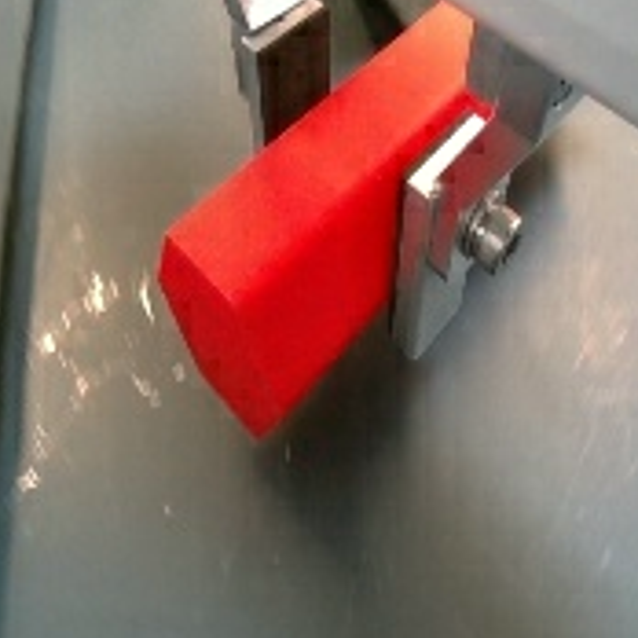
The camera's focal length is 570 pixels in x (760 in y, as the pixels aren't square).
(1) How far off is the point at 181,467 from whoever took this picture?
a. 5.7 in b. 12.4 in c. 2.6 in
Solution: a
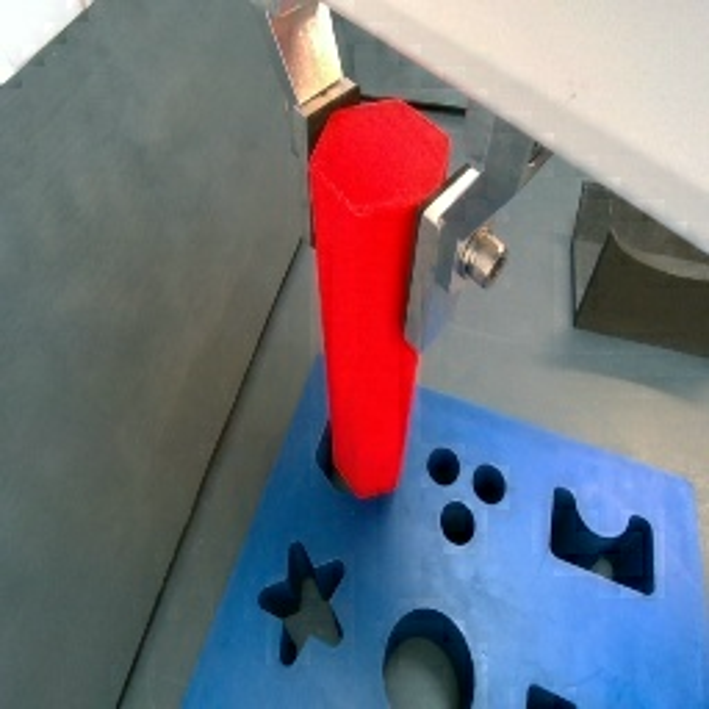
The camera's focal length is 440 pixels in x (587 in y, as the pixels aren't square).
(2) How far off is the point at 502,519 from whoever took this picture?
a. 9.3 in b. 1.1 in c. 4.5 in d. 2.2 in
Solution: a
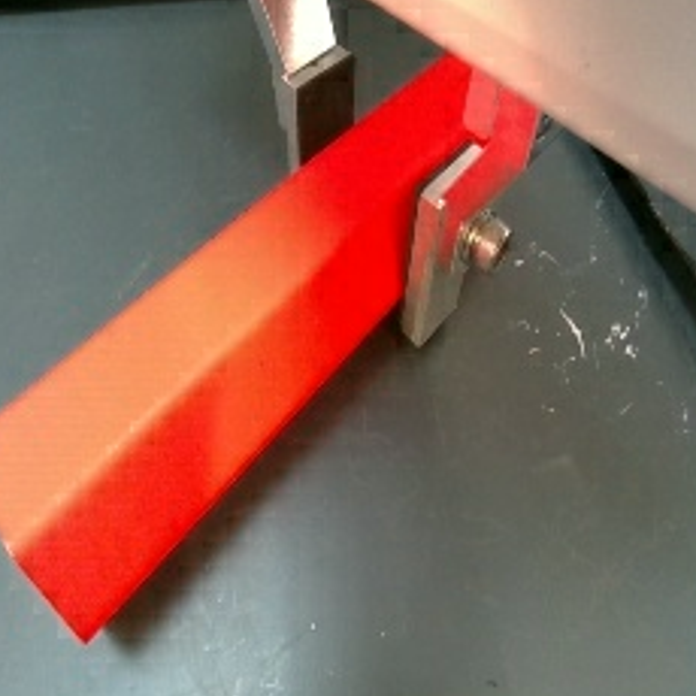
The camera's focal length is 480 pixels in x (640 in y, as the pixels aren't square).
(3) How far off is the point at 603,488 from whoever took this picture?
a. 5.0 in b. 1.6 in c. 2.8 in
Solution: a
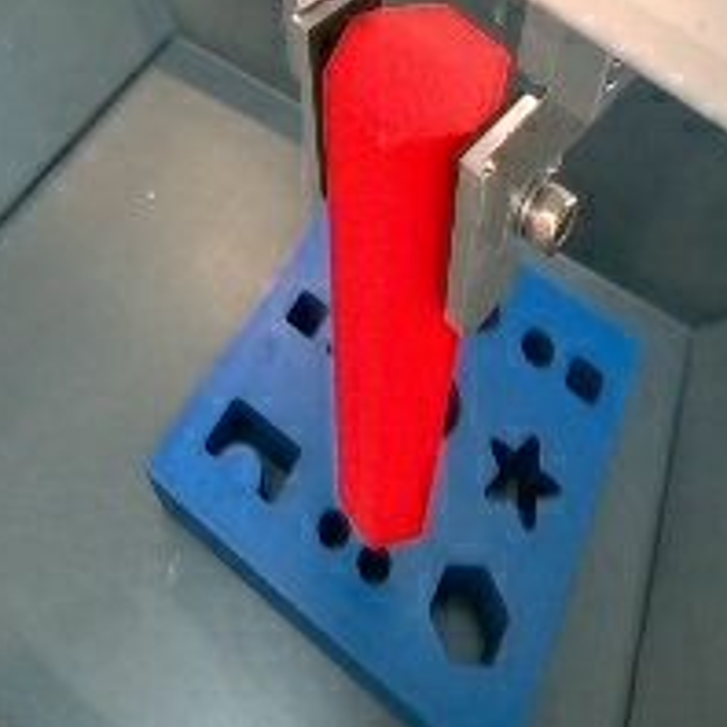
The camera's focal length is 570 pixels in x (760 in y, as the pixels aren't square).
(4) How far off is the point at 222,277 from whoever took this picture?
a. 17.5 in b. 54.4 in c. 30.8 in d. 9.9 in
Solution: a
